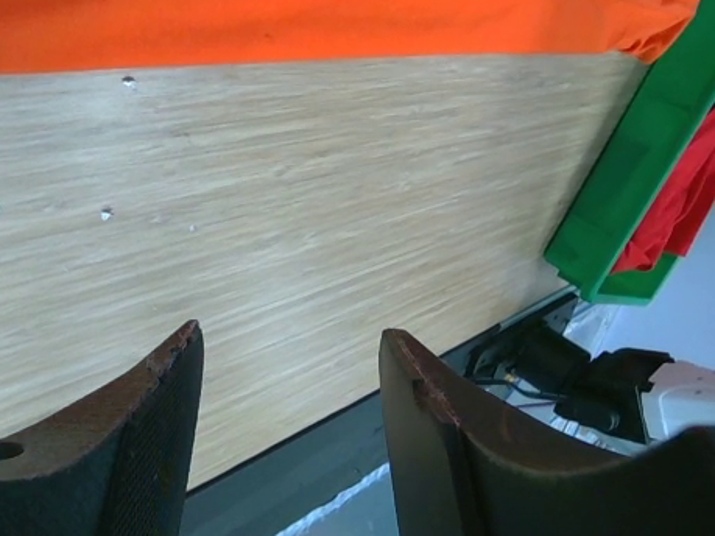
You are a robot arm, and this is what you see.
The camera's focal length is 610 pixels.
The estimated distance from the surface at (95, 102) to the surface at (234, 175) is 7.8 cm.
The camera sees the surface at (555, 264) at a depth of 59.7 cm.
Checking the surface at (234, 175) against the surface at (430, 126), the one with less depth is the surface at (234, 175).
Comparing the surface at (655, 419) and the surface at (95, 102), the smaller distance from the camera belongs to the surface at (95, 102).
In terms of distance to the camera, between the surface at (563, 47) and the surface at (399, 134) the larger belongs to the surface at (563, 47).
